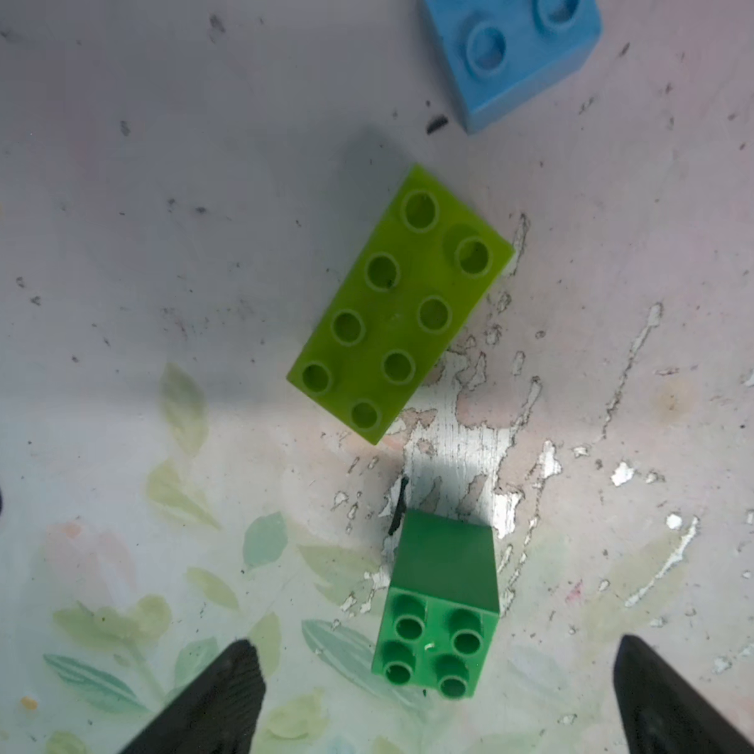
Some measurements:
(1) Give the fingertip-relative position of the lime brick at (433, 257), gripper frame. (Unit: m)
Solution: left 0.001; up 0.070; forward 0.048
(2) What's the distance between the gripper's fingertips and the small light-blue brick at (550, 38)? (Unit: m) Digits only.
Solution: 0.126
